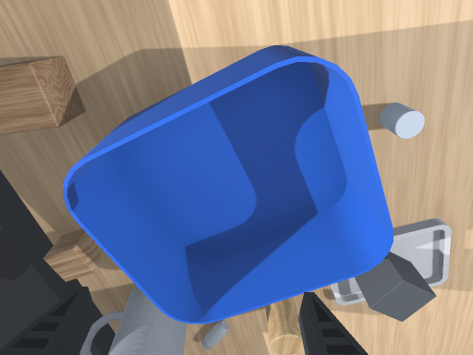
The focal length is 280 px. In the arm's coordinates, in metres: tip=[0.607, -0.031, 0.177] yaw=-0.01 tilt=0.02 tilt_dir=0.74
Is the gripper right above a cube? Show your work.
Cube: pixel (37, 95)
Spot straight below the gripper: (217, 132)
Gap right in the image ≈ -0.119 m
Gap up in the image ≈ 0.036 m
Image right, in the arm's axes = (cos(yaw), sin(yaw)) = (cos(-0.01), sin(-0.01)) = (1.000, -0.010)
Image up, in the arm's axes = (-sin(yaw), cos(yaw)) = (0.010, 1.000)
Move = gap right × image right + gap up × image up = -0.119 × (1.000, -0.010) + 0.036 × (0.010, 1.000) = (-0.119, 0.037) m
Target = tip + move = (0.607, -0.031) + (-0.119, 0.037) = (0.488, 0.006) m
Distance to move = √((-0.119)² + 0.037²) = 0.125 m
Lined up (within 0.02 m)? 0.125 ≥ 0.02, so no
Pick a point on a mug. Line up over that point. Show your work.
Mug: pixel (140, 330)
Spot straight below the gripper: (217, 132)
Gap right in the image ≈ -0.072 m
Gap up in the image ≈ -0.187 m
Image right, in the arm's axes = (cos(yaw), sin(yaw)) = (cos(-0.01), sin(-0.01)) = (1.000, -0.010)
Image up, in the arm's axes = (-sin(yaw), cos(yaw)) = (0.010, 1.000)
Move = gap right × image right + gap up × image up = -0.072 × (1.000, -0.010) + (-0.187) × (0.010, 1.000) = (-0.074, -0.186) m
Target = tip + move = (0.607, -0.031) + (-0.074, -0.186) = (0.533, -0.217) m
Distance to move = √((-0.074)² + (-0.186)²) = 0.200 m
Lined up to begin with (within 0.02 m)? 0.200 ≥ 0.02, so no
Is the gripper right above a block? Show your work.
Block: pixel (75, 255)
Spot straight below the gripper: (217, 132)
Gap right in the image ≈ -0.134 m
Gap up in the image ≈ -0.116 m
Image right, in the arm's axes = (cos(yaw), sin(yaw)) = (cos(-0.01), sin(-0.01)) = (1.000, -0.010)
Image up, in the arm's axes = (-sin(yaw), cos(yaw)) = (0.010, 1.000)
Move = gap right × image right + gap up × image up = -0.134 × (1.000, -0.010) + (-0.116) × (0.010, 1.000) = (-0.135, -0.115) m
Target = tip + move = (0.607, -0.031) + (-0.135, -0.115) = (0.472, -0.146) m
Distance to move = √((-0.135)² + (-0.115)²) = 0.177 m
Lined up (within 0.02 m)? 0.177 ≥ 0.02, so no
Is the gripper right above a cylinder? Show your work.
Cylinder: pixel (402, 120)
Spot straight below the gripper: (217, 132)
Gap right in the image ≈ 0.144 m
Gap up in the image ≈ 0.023 m
Image right, in the arm's axes = (cos(yaw), sin(yaw)) = (cos(-0.01), sin(-0.01)) = (1.000, -0.010)
Image up, in the arm's axes = (-sin(yaw), cos(yaw)) = (0.010, 1.000)
Move = gap right × image right + gap up × image up = 0.144 × (1.000, -0.010) + 0.023 × (0.010, 1.000) = (0.144, 0.022) m
Target = tip + move = (0.607, -0.031) + (0.144, 0.022) = (0.751, -0.009) m
Distance to move = √(0.144² + 0.022²) = 0.146 m
Lined up (within 0.02 m)? 0.146 ≥ 0.02, so no
